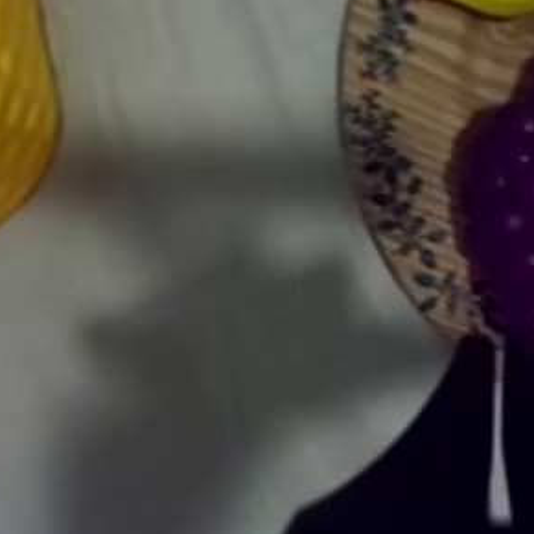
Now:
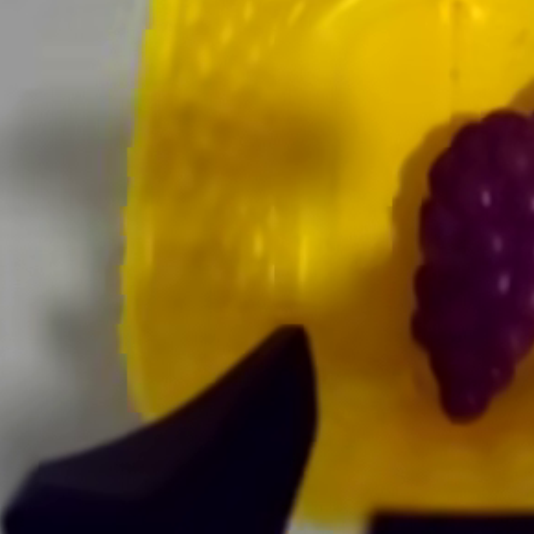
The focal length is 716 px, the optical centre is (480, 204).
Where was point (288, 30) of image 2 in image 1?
out of view
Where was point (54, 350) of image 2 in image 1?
out of view
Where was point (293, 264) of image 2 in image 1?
out of view
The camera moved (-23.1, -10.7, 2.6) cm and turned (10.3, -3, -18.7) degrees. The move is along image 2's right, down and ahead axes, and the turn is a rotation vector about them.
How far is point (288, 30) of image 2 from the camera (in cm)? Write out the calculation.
Same point in image 1: out of view, so can't triangulate
Depth: about 28.9 cm
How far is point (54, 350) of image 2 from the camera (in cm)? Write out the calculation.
Same point in image 1: out of view, so can't triangulate
Depth: about 28.8 cm
